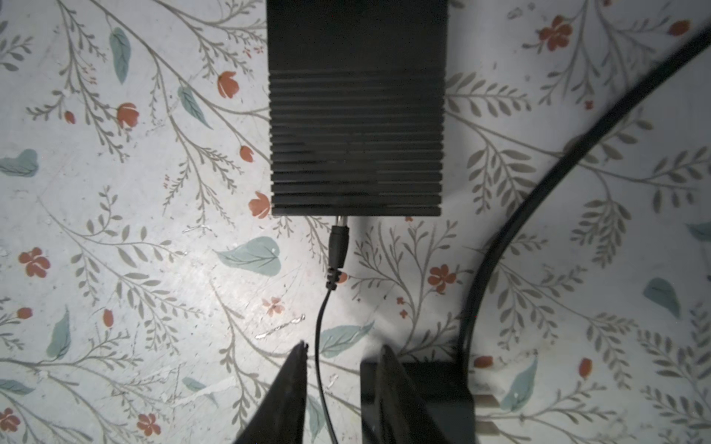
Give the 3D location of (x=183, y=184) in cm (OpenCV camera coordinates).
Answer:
(-8.0, -1.5, 12.6)

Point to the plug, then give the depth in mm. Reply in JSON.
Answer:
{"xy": [338, 246], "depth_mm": 106}

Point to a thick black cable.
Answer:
[543,186]

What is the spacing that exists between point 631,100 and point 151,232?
9.21 inches

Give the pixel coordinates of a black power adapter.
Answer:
(423, 400)

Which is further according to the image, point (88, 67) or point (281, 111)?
point (88, 67)

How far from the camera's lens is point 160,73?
0.395 feet

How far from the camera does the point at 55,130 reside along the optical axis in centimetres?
12.6

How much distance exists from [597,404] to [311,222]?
0.558ft

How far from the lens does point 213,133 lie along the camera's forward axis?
122 millimetres

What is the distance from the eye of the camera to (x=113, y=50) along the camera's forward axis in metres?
0.120

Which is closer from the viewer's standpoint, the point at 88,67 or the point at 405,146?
the point at 405,146

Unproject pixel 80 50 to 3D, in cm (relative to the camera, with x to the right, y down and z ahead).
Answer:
(-12.7, -7.6, 12.1)

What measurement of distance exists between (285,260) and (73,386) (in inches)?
5.71

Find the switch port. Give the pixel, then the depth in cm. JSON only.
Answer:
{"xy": [341, 212], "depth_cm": 9.7}

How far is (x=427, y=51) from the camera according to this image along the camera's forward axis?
0.089m

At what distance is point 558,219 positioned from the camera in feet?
0.388

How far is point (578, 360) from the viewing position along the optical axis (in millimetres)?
125

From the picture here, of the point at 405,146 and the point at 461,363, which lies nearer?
the point at 405,146

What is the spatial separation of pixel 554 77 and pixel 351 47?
0.094 metres

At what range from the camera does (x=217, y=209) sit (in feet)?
0.415
